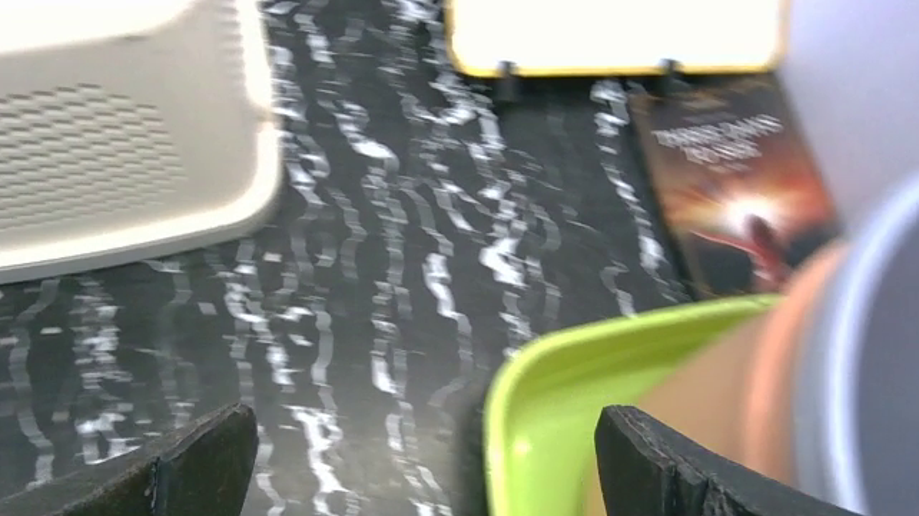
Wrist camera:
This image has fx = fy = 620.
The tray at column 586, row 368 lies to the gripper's right.
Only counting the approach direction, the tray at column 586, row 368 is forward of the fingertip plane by 17.3cm.
